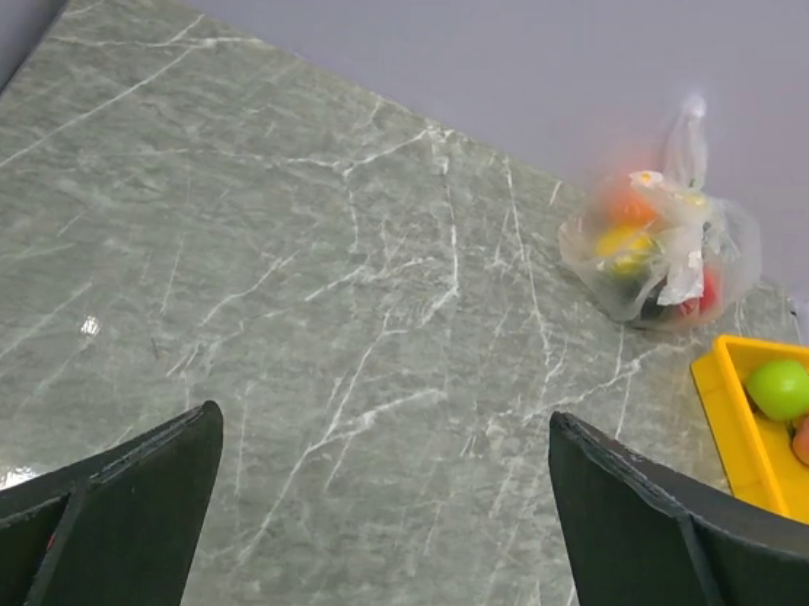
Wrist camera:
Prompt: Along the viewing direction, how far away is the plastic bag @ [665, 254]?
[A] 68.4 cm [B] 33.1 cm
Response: [A] 68.4 cm

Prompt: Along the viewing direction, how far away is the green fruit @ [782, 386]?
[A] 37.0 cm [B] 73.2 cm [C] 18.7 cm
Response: [B] 73.2 cm

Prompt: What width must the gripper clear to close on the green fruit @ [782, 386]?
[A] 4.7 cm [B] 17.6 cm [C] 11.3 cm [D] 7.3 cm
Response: [D] 7.3 cm

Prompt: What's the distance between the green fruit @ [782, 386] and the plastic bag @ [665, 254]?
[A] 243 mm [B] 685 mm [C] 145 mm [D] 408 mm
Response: [A] 243 mm

